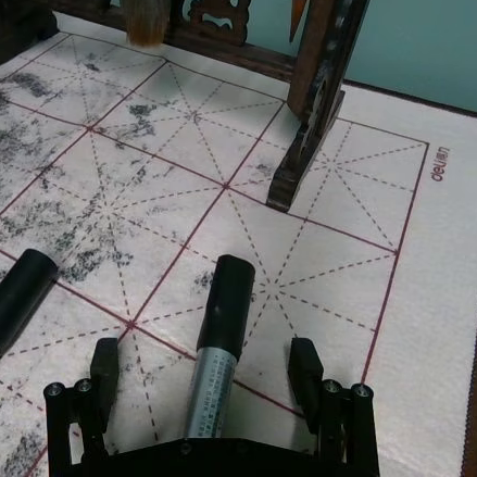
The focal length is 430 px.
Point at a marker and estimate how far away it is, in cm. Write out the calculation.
Location: (226, 292)
Endpoints: (196, 344), (240, 352)
Size in pixels = sqrt((240 - 196)^2 + (352 - 344)^2) = 45 px
Physical size: about 1.8 cm
Depth = focal length * physical size / size in pixels = 430 * 1.8 / 45 = 17.2 cm
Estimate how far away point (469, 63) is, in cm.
28.9
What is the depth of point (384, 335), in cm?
19.3
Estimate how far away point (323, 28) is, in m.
0.204
